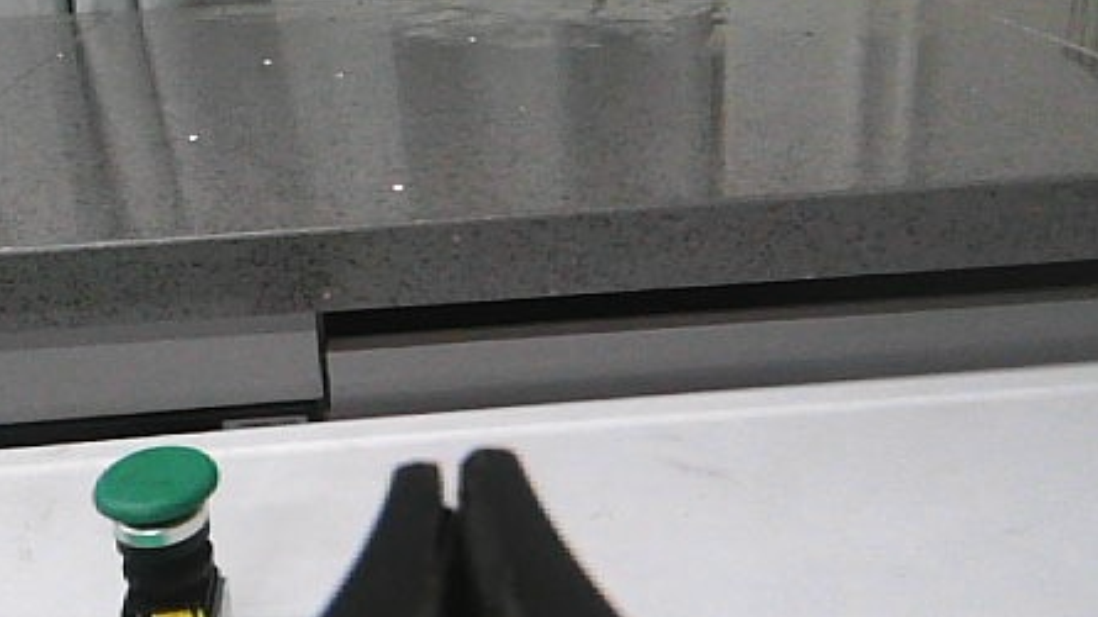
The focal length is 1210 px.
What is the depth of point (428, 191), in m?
0.566
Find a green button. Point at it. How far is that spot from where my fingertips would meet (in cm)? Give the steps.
Where the fingertips would meet: at (474, 549), depth: about 11.7 cm
Green button: at (164, 484), depth: about 37.9 cm
Forward = object depth - fingertip depth = 37.9 - 11.7 = 26.2 cm
Right of the fingertips: about -9.0 cm
Down from the fingertips: about 5.2 cm
Straight-line distance = sqrt(forward^2 + right^2 + down^2) = sqrt(26.2^2 + (-9.0)^2 + 5.2^2) = 28.2 cm
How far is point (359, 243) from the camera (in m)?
0.527
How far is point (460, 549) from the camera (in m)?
0.093
